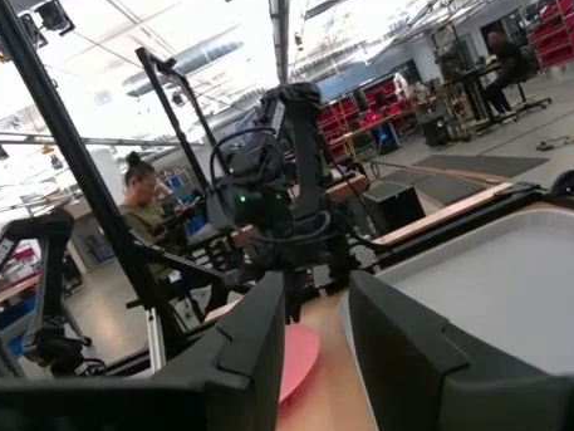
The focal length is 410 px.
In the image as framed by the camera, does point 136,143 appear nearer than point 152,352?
No

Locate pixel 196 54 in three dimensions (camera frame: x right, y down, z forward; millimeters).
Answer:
(-988, -1757, 4458)

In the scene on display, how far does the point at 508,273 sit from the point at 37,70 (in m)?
0.779

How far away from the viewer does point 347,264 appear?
0.745 m

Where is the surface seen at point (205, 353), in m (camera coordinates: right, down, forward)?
(-0.013, 0.021, 0.062)

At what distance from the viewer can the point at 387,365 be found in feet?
0.261

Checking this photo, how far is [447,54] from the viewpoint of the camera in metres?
5.170

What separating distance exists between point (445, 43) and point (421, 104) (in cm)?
80.2

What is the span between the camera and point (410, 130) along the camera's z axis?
547.8cm

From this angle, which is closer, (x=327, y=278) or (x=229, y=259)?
(x=327, y=278)

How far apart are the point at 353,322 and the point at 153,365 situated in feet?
2.265

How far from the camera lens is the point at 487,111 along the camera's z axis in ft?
16.864

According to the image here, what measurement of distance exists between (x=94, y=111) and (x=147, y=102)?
55.6 centimetres

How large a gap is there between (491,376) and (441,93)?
18.821ft

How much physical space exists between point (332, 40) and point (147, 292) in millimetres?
4816

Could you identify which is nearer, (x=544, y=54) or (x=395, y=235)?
(x=395, y=235)

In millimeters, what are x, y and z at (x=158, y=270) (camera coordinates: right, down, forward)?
(-248, 107, 788)

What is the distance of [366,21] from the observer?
16.391 ft

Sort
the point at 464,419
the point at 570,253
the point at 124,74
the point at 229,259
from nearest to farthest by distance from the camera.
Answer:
the point at 464,419 < the point at 570,253 < the point at 229,259 < the point at 124,74

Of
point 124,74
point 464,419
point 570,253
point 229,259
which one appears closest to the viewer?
point 464,419

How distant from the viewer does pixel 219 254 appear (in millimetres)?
2067

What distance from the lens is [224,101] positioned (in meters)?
4.590

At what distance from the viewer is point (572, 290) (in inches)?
16.85
